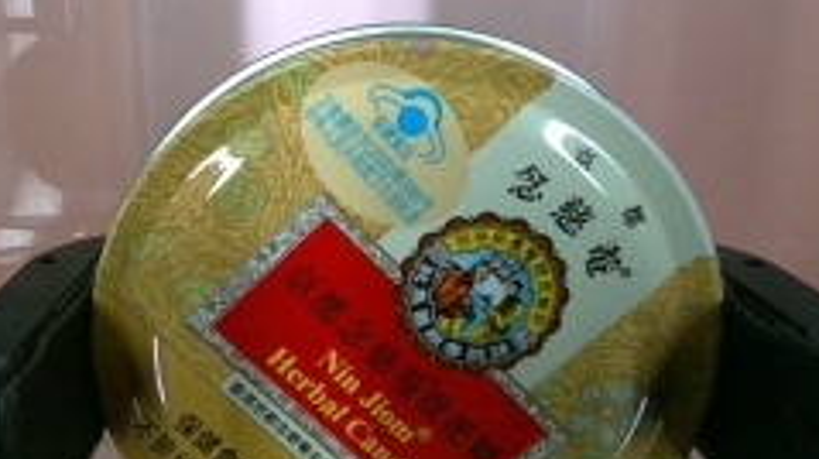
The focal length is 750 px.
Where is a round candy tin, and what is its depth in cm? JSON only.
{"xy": [409, 279], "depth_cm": 6.9}
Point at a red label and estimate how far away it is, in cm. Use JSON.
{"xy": [426, 419], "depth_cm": 7.3}
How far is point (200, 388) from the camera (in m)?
0.074
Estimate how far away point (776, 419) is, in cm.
7.0
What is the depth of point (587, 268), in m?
0.069
